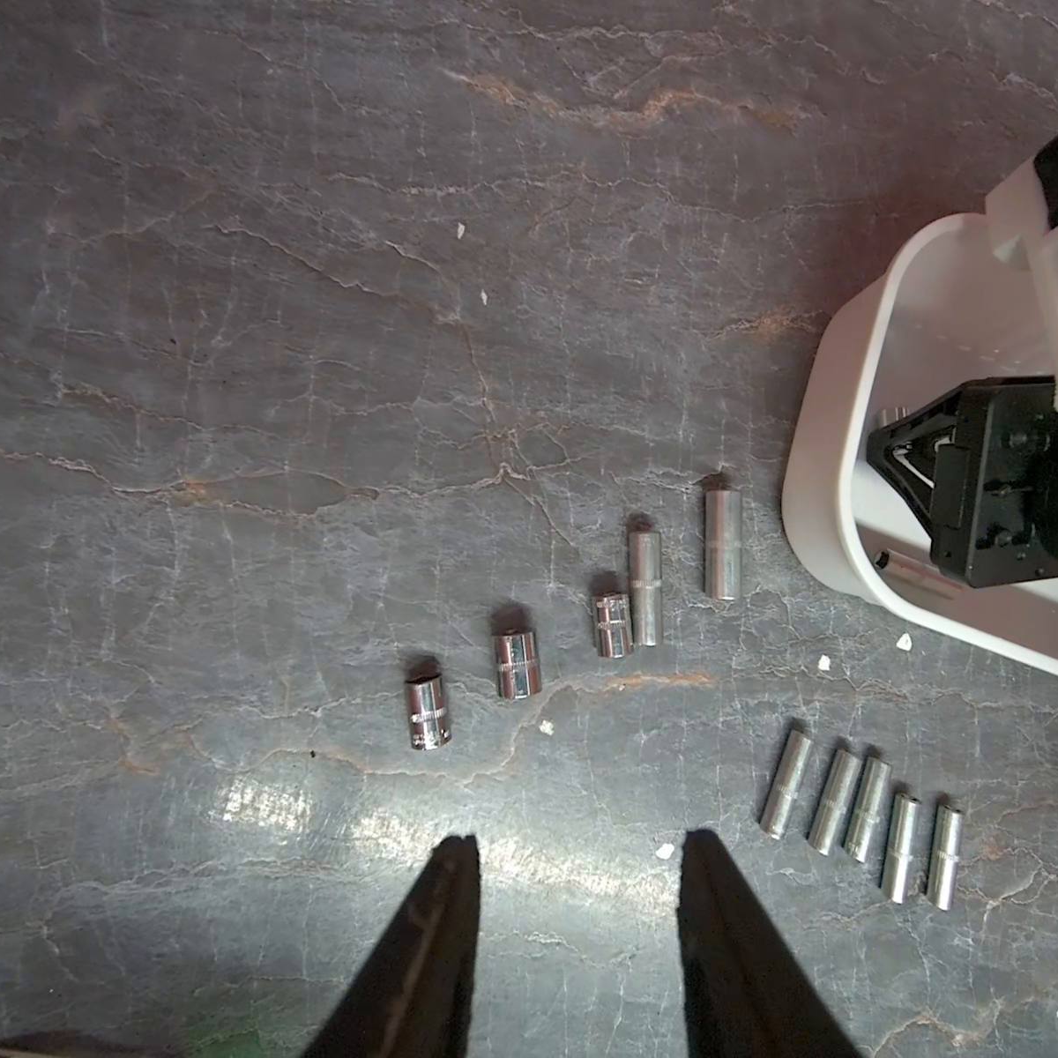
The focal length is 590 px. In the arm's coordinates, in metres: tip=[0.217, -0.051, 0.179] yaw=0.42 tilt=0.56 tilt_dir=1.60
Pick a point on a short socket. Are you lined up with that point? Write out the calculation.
Short socket: at (516, 644)
Where the gripper would land: (486, 667)
Gap right in the picture: about 0.010 m
Gap up in the picture: about 0.011 m
Picture right, in the arm's axes = (cos(yaw), sin(yaw)) = (cos(0.42), sin(0.42)) = (0.913, 0.408)
Picture up, in the arm's axes = (-sin(yaw), cos(yaw)) = (-0.408, 0.913)
Move = gap right * picture right + gap up * picture up = 0.010 * (0.913, 0.408) + 0.011 * (-0.408, 0.913) = (0.005, 0.014) m
Goal = tip + move = (0.217, -0.051) + (0.005, 0.014) = (0.222, -0.037) m
Length of the move = sqrt(0.005^2 + 0.014^2) = 0.015 m
Lined up (within 0.02 m)? 0.015 < 0.02, so yes
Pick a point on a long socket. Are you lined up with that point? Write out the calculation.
Long socket: at (774, 821)
Where the gripper would land: (486, 667)
Gap right in the picture: about 0.134 m
Gap up in the picture: about -0.073 m
Picture right, in the arm's axes = (cos(yaw), sin(yaw)) = (cos(0.42), sin(0.42)) = (0.913, 0.408)
Picture up, in the arm's axes = (-sin(yaw), cos(yaw)) = (-0.408, 0.913)
Move = gap right * picture right + gap up * picture up = 0.134 * (0.913, 0.408) + (-0.073) * (-0.408, 0.913) = (0.152, -0.012) m
Goal = tip + move = (0.217, -0.051) + (0.152, -0.012) = (0.369, -0.063) m
Length of the move = sqrt(0.152^2 + (-0.012)^2) = 0.152 m
Lined up (within 0.02 m)? 0.152 >= 0.02, so no
